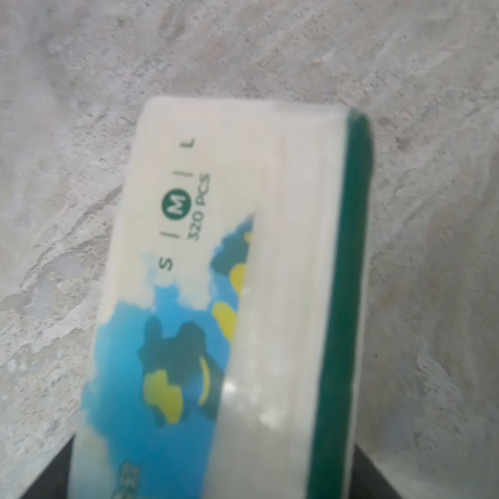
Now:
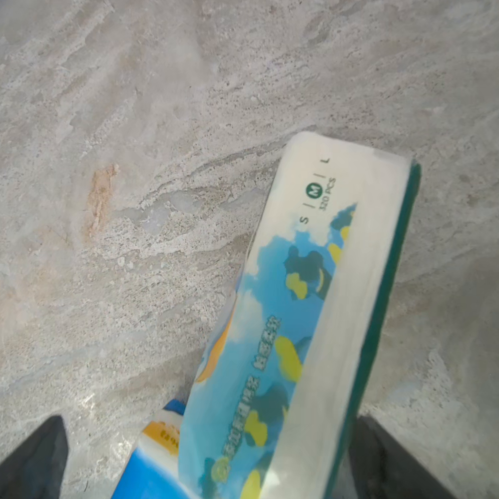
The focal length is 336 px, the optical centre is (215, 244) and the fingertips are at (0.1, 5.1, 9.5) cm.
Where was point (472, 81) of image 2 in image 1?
[355, 12]
